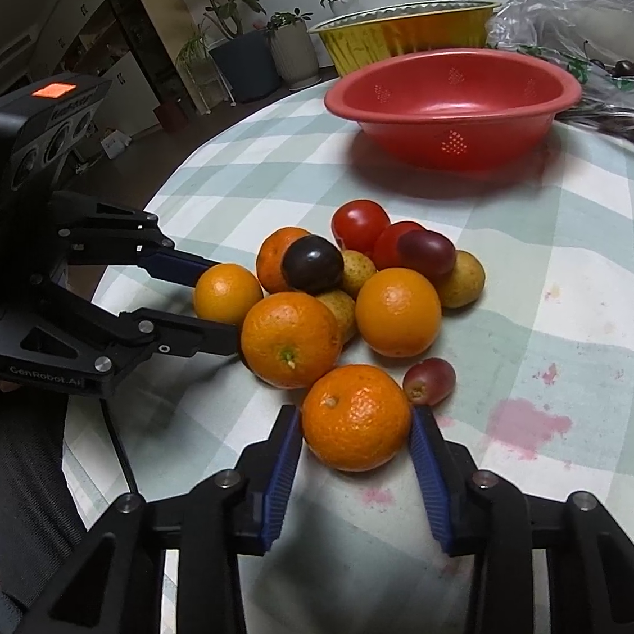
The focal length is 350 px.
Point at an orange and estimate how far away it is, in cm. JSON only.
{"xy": [357, 415], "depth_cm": 10.7}
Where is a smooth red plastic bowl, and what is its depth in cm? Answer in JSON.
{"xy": [454, 131], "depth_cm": 17.0}
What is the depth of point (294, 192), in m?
0.250
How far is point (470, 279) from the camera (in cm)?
14.1
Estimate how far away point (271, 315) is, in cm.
12.1
